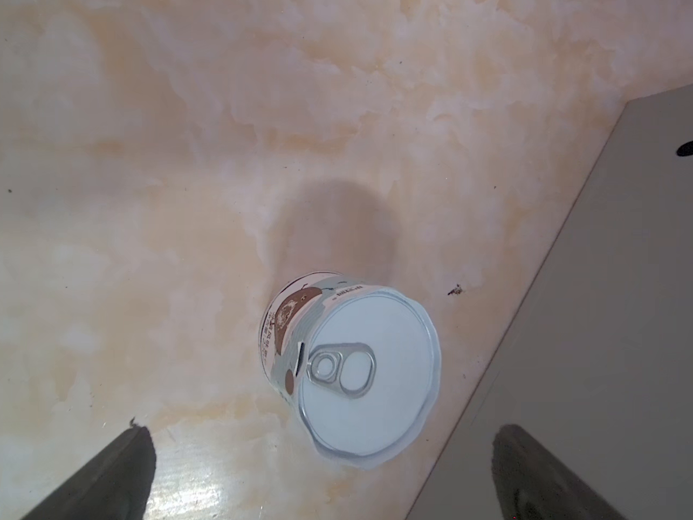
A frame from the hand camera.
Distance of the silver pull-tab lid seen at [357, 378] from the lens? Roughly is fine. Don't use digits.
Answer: sixteen centimetres
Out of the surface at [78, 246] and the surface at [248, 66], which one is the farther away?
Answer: the surface at [248, 66]
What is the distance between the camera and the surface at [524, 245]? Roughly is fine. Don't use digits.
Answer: twenty-nine centimetres
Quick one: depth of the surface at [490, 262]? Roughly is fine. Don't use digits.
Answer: twenty-eight centimetres
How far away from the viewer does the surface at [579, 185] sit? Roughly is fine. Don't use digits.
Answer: thirty-two centimetres
